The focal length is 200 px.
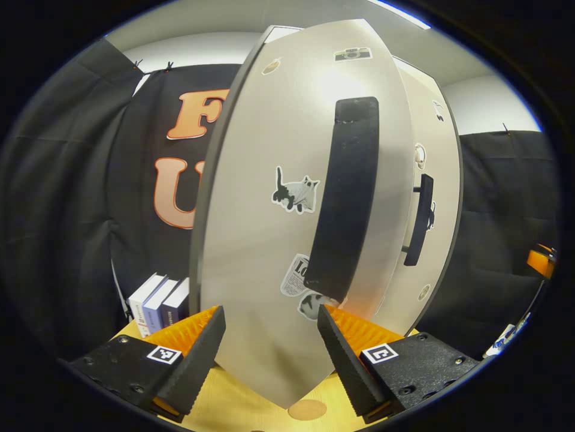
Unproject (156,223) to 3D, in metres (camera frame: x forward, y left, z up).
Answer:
(0.667, 0.545, -0.034)

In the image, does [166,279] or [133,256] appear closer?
[166,279]

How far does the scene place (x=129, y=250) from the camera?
63.0cm

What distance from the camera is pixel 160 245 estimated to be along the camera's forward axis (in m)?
0.683

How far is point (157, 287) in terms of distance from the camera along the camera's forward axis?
0.346 meters

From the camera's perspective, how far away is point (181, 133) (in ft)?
2.089

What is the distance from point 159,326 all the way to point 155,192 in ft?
1.964

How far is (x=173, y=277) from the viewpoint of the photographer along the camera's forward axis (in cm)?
71.0

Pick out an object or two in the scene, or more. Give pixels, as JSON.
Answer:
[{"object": "newspaper-style sticker", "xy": [296, 275]}]

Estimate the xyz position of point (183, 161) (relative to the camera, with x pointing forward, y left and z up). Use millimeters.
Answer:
(648, 405, 246)

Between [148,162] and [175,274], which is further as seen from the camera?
[175,274]

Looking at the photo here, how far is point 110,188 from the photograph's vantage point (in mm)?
557

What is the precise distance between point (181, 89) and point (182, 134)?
0.322 m

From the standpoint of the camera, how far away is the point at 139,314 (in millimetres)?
256

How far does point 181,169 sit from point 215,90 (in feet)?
1.528

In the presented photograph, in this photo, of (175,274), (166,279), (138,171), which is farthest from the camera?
(175,274)

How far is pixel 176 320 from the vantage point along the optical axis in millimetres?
279

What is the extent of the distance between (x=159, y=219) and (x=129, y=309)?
0.628 metres
